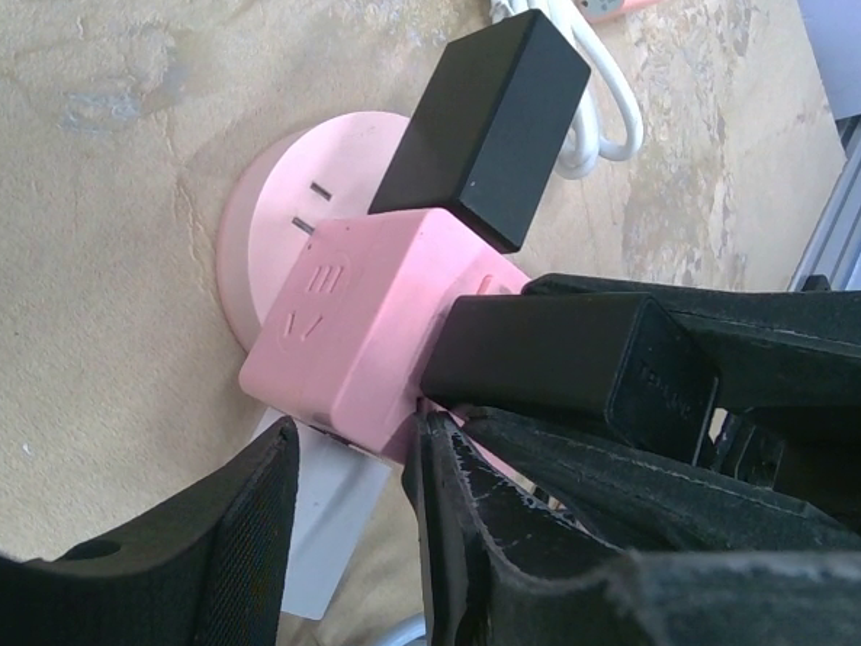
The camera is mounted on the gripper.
Is the robot's tool lined up with the black block located at <479, 147>, allowing 1.8 centimeters of error? Return a boolean.

false

Along the gripper's forward direction, how far do the fingertips have left to the black block located at <479, 147>?

around 7.0 centimeters

